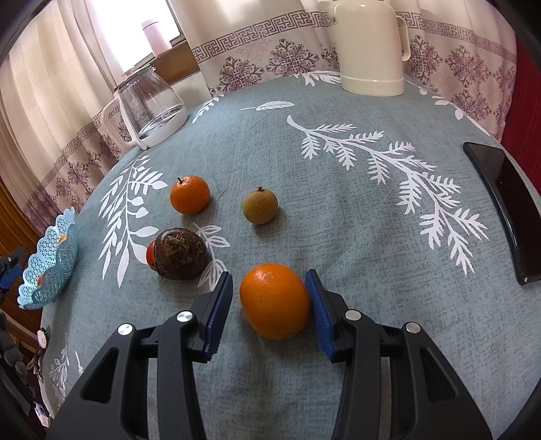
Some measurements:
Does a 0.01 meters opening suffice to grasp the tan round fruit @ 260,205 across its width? Nope
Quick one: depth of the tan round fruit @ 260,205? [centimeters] 15.3
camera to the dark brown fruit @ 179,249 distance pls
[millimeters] 139
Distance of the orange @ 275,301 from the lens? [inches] 3.7
